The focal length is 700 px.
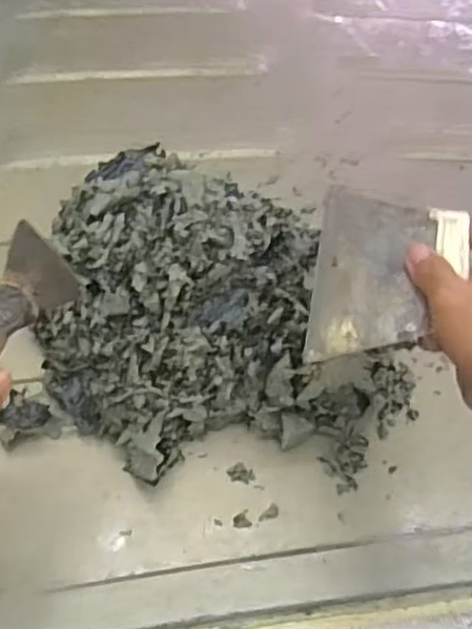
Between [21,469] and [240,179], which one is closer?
[21,469]

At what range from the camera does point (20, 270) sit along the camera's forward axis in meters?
0.404

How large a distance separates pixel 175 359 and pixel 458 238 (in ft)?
0.715

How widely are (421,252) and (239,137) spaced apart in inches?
13.91

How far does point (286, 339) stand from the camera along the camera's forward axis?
55.8cm

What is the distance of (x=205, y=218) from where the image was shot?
1.890 ft

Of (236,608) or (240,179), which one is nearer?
(236,608)

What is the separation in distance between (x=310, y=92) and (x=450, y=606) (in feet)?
1.895

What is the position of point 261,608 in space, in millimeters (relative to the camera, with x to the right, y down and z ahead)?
(18, 206, 480)

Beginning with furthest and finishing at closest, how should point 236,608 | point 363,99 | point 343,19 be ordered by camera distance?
point 343,19 > point 363,99 > point 236,608

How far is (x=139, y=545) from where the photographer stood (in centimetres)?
49.6

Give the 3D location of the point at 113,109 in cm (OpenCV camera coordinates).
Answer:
(-13.6, -22.5, 77.4)

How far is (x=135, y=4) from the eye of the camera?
93.5 cm

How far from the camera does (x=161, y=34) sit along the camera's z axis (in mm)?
881

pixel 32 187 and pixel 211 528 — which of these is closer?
pixel 211 528

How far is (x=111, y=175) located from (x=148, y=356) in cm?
17.8

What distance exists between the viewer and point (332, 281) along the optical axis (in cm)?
49.0

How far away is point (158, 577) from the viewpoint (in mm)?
482

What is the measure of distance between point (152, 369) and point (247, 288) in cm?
10.3

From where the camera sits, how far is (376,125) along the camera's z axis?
812 mm

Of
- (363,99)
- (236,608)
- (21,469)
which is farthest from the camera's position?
(363,99)

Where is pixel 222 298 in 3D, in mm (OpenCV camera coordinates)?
(-11, -12, 555)

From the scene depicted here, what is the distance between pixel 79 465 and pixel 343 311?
23.4 cm
